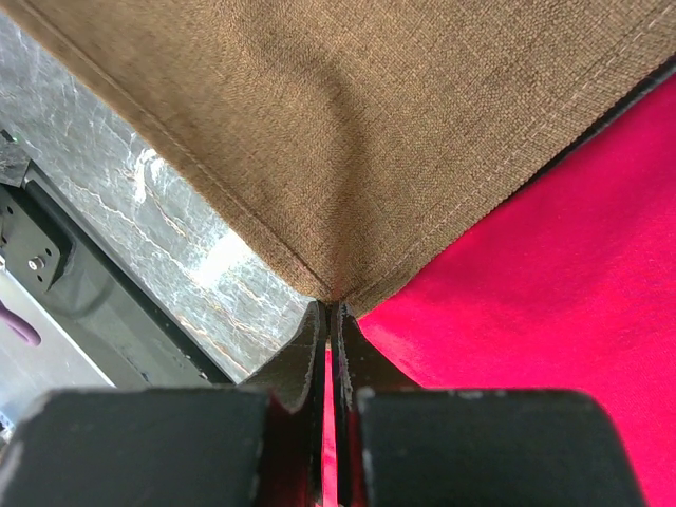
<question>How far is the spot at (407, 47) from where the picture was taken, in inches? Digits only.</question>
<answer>5.0</answer>
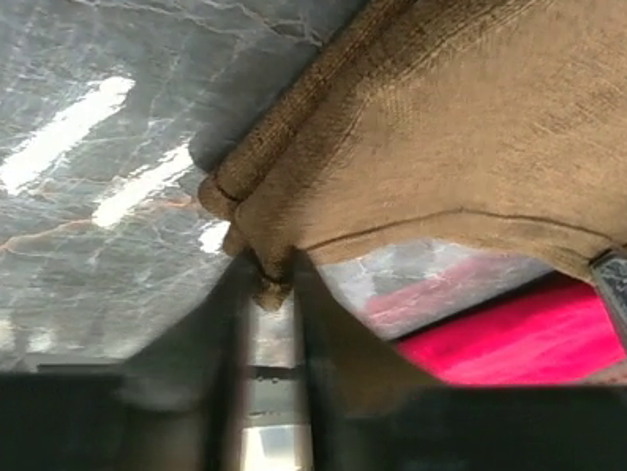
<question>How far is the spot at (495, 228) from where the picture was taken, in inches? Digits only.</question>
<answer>9.6</answer>
